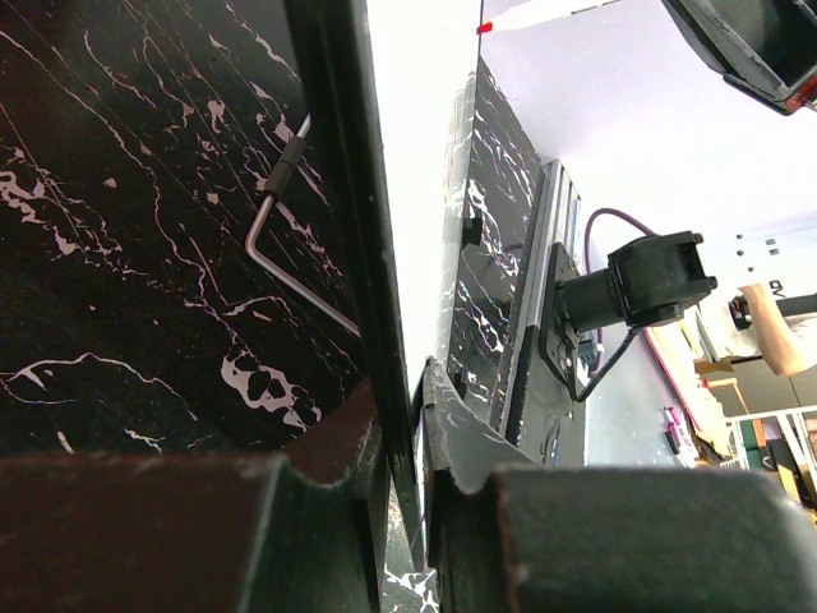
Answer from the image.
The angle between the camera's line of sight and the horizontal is 36°.
